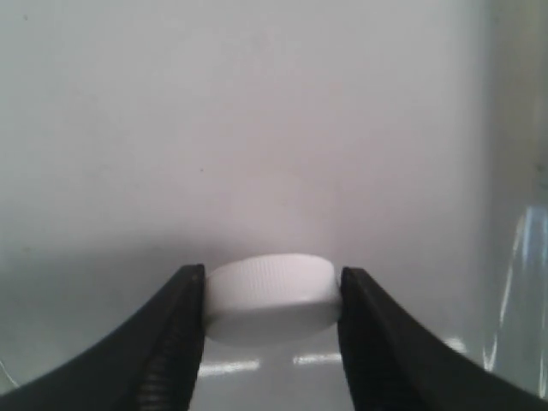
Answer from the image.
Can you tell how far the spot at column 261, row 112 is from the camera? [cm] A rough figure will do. 11 cm.
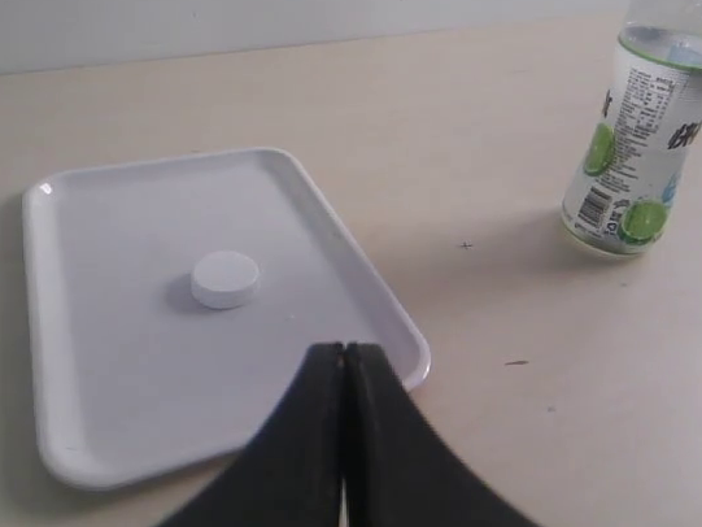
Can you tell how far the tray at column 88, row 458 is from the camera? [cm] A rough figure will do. 30 cm.
